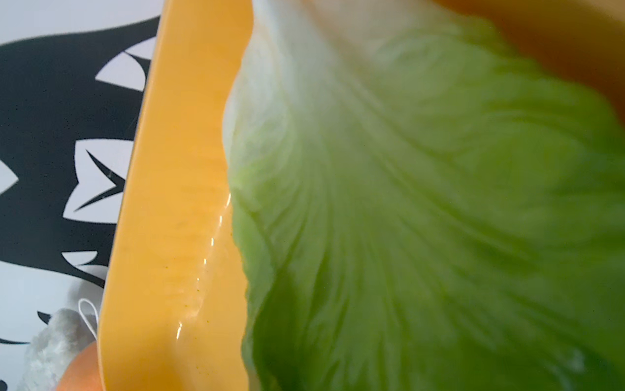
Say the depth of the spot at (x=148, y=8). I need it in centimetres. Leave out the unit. 24.9
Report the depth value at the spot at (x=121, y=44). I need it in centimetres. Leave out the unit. 25.9
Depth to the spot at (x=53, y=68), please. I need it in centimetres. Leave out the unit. 25.4
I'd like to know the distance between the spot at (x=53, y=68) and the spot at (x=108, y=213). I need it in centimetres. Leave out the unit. 16.7
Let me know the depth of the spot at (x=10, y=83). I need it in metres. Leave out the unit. 0.252
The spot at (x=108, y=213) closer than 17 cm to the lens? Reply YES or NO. NO
